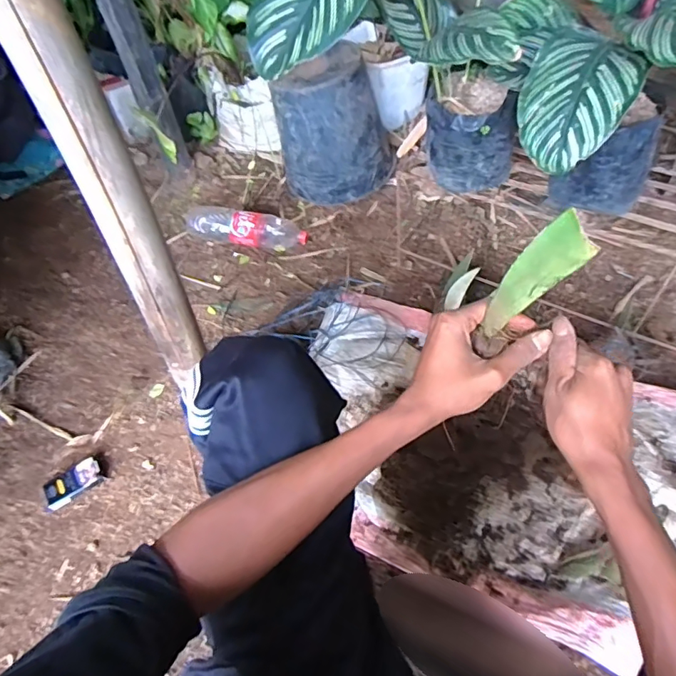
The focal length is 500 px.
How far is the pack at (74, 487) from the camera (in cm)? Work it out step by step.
Edges: (44, 502), (101, 462)
Real size ≈ 12.6 cm
Apparent size = √((101 − 44)² + (502 − 462)²) = 70 px
Depth = focal length × real size ÷ apparent size = 500 × 12.6 ÷ 70 = 90.0 cm
